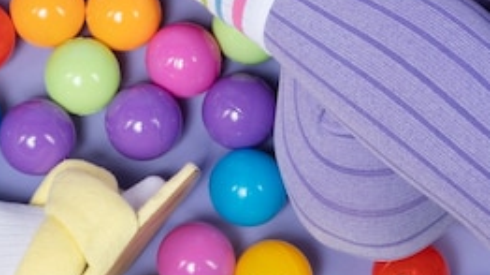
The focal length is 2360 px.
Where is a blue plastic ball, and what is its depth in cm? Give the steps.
Pixel: (247, 188)
Edge pixels: (232, 150), (260, 225)
Size in the image = √((260 - 232)² + (225 - 150)²) = 80 px
Real size ≈ 5.5 cm
Depth = focal length × real size / size in the image = 2360 × 5.5 / 80 = 162.2 cm
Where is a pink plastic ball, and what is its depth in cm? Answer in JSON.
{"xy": [197, 262], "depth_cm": 159.2}
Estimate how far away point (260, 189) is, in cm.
160.5
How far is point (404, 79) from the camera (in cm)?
144.9
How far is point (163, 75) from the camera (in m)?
1.64
